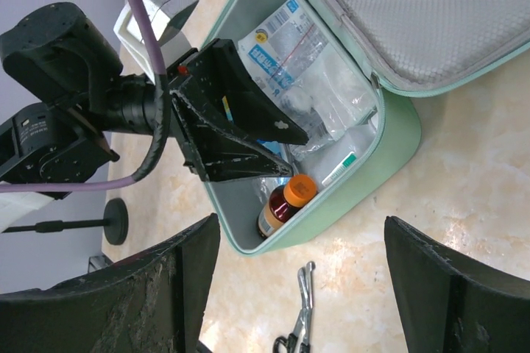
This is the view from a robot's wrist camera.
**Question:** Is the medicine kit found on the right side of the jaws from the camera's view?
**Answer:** Yes

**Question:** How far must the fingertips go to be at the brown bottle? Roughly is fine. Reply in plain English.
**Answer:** approx 16 cm

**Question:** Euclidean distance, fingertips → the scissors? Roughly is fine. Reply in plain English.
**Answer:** I'd put it at 26 cm.

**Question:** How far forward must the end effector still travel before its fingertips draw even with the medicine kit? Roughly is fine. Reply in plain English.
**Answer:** That'd be 17 cm.

